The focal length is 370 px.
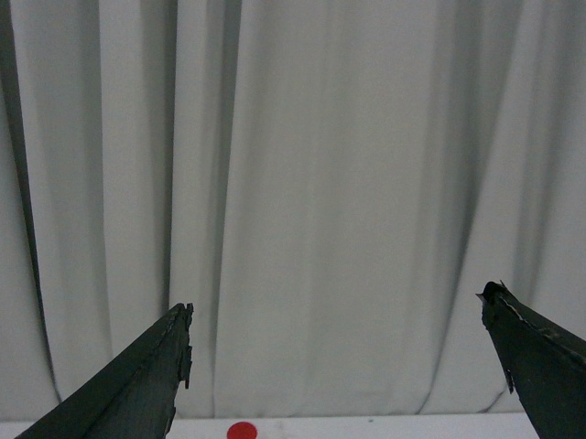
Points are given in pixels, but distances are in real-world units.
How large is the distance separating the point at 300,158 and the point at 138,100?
0.666ft

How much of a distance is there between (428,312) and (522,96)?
1.024 feet

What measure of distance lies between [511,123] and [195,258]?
44.0 cm

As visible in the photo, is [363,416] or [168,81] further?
[363,416]

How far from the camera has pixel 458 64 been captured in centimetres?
44.6

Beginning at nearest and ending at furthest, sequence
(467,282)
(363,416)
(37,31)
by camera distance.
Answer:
(37,31) → (467,282) → (363,416)

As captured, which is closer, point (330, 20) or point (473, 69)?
point (330, 20)

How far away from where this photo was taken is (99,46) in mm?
421

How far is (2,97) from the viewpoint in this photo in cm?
42.8

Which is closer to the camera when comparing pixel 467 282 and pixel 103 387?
pixel 103 387

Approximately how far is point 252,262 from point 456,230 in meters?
0.284

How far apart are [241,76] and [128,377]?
40.2cm

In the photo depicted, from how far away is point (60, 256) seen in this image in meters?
0.476

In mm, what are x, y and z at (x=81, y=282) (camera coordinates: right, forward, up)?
(-288, 492, -79)

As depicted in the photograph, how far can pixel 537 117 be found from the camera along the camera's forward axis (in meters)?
0.456

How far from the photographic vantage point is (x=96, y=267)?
49.2 centimetres

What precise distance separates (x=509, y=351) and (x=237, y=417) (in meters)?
0.575

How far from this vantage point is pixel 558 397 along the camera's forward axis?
2.99 inches

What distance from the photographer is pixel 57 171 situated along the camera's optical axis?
1.472 ft

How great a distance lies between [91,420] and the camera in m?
0.061

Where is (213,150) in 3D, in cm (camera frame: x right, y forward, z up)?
(-9.8, 44.9, 9.1)

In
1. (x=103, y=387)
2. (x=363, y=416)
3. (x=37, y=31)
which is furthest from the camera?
(x=363, y=416)

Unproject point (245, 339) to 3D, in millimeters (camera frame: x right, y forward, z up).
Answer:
(-69, 524, -167)
